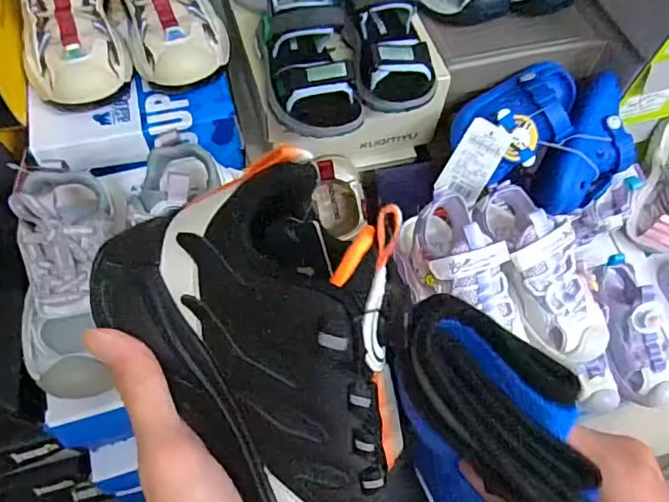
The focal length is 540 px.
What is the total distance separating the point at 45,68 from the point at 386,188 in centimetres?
36.4

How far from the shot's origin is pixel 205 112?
549 mm

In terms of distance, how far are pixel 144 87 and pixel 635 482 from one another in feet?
1.768

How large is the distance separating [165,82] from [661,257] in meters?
0.748

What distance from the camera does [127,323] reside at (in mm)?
236

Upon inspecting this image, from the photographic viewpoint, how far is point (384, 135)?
0.640m

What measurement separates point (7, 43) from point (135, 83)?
119 mm

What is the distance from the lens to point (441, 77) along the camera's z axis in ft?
1.947

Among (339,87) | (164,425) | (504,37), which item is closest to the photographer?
(164,425)

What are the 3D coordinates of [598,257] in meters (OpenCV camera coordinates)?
(0.399, 0.010, 0.809)

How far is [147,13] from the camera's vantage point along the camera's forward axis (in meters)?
0.531

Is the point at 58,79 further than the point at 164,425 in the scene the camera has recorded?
Yes

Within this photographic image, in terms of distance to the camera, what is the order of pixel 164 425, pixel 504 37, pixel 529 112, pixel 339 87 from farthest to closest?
pixel 504 37
pixel 529 112
pixel 339 87
pixel 164 425

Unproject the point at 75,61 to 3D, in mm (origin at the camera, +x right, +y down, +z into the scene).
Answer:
(-243, -178, 510)

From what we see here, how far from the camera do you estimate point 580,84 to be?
62.3 cm

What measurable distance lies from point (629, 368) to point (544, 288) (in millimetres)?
298

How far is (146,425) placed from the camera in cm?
21.3

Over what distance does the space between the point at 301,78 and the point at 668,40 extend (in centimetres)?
38.1

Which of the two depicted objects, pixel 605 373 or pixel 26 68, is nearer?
pixel 26 68

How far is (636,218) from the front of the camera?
30.82 inches

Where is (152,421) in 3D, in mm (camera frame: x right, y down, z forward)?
(-73, 69, 215)

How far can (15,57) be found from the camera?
53.5 cm
